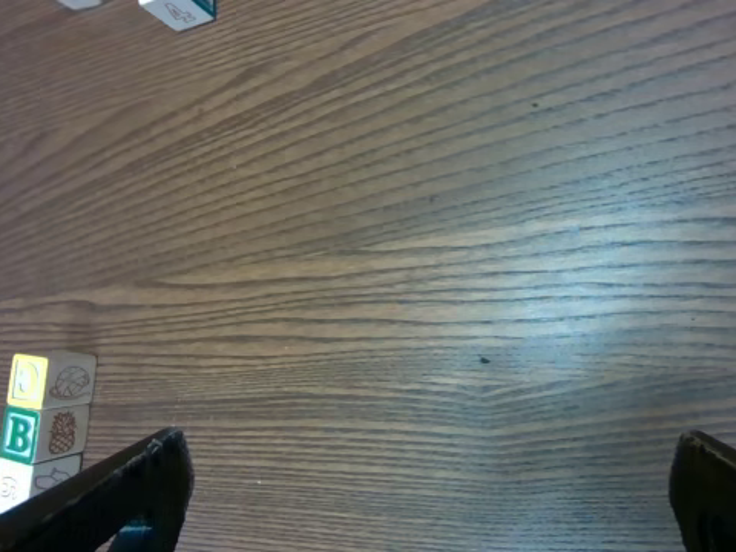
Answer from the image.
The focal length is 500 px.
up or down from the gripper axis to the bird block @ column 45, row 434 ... down
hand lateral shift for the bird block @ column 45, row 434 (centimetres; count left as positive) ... 22
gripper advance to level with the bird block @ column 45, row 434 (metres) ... 0.14
